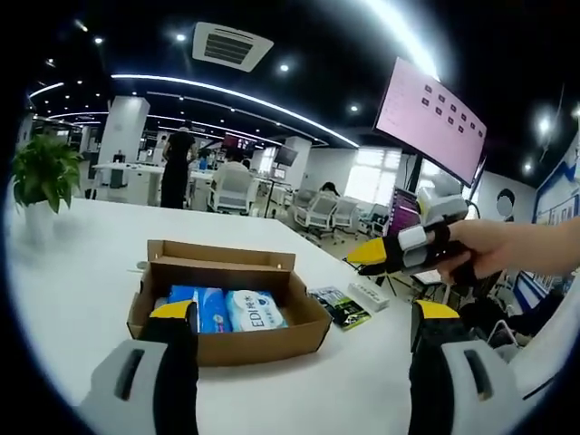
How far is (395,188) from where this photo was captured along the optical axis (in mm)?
651

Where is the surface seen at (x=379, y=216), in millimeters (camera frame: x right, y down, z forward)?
(1866, -106, 4337)

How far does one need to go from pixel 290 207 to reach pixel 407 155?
11.482 ft

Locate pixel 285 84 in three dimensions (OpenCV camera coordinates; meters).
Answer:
(-0.305, -2.633, 3.023)

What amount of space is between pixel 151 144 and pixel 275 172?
14.620 feet

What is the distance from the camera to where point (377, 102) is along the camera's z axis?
2.94 meters

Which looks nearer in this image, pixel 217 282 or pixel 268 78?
pixel 217 282

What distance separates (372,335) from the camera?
13.76 inches

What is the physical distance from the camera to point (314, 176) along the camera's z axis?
647.0 cm

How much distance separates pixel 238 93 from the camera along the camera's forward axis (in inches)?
127.09

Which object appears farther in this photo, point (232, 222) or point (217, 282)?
point (232, 222)

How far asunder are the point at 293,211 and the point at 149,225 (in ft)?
9.47

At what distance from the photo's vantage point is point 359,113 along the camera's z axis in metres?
3.62

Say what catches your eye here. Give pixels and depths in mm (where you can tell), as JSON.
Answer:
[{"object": "dark ceiling", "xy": [136, 36]}, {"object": "potted plant", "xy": [42, 172]}, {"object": "white table", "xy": [82, 245]}, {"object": "wall screen", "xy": [430, 119], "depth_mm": 546}]

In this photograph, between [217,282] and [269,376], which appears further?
[217,282]

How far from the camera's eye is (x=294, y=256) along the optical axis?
406 millimetres

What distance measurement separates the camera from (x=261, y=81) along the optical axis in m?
2.95

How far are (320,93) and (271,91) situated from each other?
1.04 m
